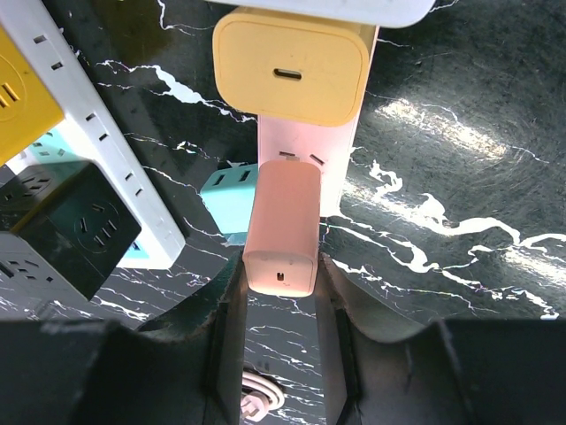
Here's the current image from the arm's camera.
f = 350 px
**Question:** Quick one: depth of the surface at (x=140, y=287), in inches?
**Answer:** 14.3 in

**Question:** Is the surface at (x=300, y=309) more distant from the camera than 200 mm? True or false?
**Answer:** True

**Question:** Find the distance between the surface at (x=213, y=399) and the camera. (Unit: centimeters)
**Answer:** 8.2 cm

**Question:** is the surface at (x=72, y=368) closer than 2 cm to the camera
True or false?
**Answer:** False

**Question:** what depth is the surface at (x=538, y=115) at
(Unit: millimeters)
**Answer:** 151 mm

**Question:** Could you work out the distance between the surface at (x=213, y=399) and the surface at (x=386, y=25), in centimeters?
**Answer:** 9.1 cm

